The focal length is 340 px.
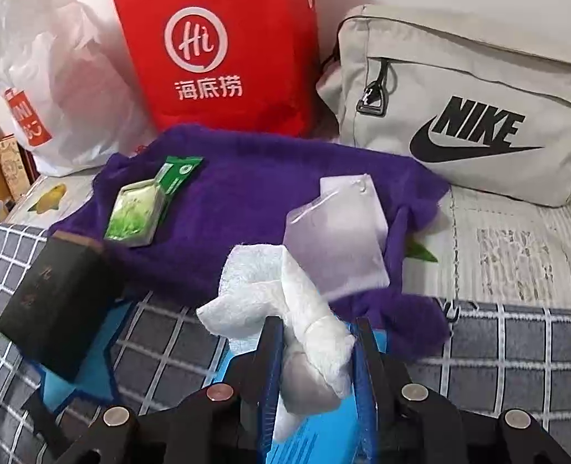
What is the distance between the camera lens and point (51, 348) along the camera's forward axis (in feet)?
0.717

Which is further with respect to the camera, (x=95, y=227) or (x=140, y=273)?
(x=95, y=227)

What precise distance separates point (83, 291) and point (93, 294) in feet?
0.040

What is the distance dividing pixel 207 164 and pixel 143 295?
0.193 m

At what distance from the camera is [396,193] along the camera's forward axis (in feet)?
1.000

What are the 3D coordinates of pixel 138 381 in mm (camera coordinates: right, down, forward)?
(-120, 118, 238)

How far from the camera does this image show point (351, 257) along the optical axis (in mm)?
247

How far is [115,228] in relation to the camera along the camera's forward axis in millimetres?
327

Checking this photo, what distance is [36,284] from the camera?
243 mm

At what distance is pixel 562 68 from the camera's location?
0.793 feet

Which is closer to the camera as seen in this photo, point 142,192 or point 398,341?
point 398,341

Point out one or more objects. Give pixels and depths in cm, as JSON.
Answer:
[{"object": "dark box", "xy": [58, 301], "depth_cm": 23.2}, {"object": "crumpled white cloth", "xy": [288, 301], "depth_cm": 11.8}, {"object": "checked blanket", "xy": [560, 362], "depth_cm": 18.3}, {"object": "beige Nike bag", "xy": [477, 107], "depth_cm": 28.3}]

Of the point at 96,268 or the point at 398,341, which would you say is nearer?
the point at 398,341

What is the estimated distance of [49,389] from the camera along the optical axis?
23.8cm

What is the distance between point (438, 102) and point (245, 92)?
0.218 m

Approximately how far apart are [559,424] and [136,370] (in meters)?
0.331

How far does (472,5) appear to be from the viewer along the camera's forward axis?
1.077 ft

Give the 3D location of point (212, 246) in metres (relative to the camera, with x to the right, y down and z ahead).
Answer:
(-0.070, 0.014, 0.319)
